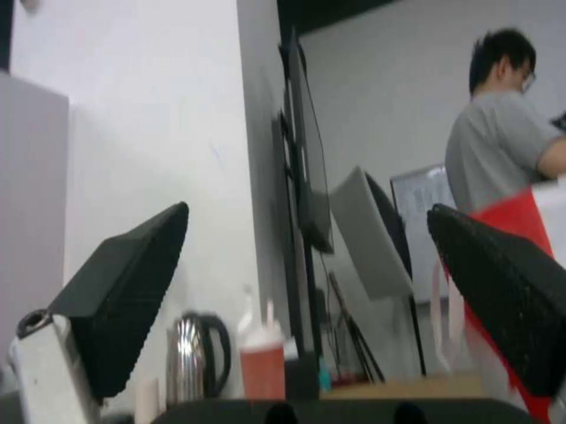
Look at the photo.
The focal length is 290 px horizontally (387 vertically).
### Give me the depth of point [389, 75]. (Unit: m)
~3.416 m.

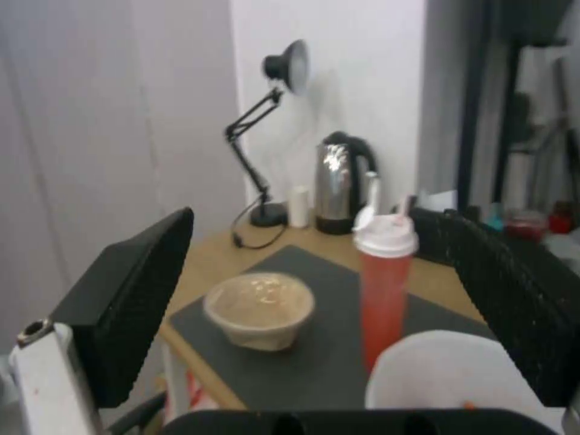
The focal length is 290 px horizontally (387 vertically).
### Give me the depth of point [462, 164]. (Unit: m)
~0.880 m.

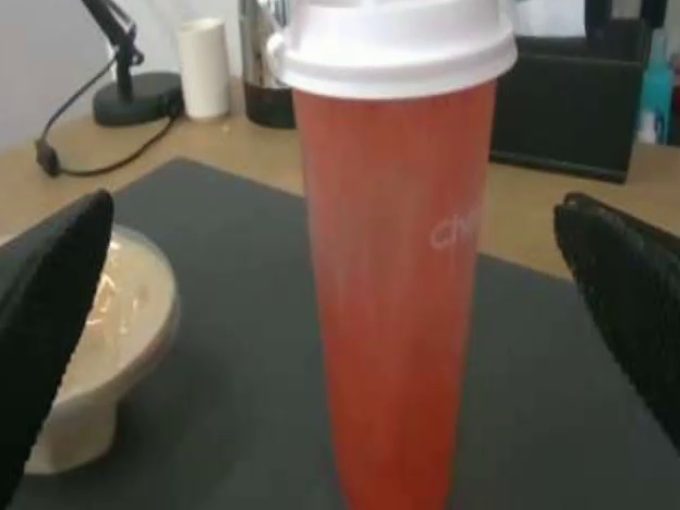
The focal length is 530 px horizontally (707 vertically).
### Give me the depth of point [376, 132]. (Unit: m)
~0.171 m.

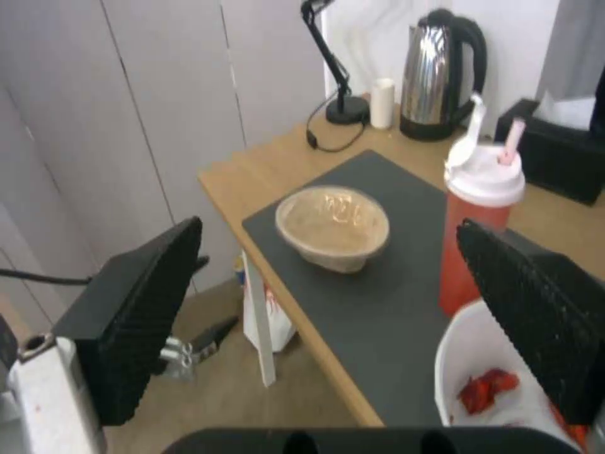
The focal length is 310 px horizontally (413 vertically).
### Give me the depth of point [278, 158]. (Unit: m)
~0.871 m.

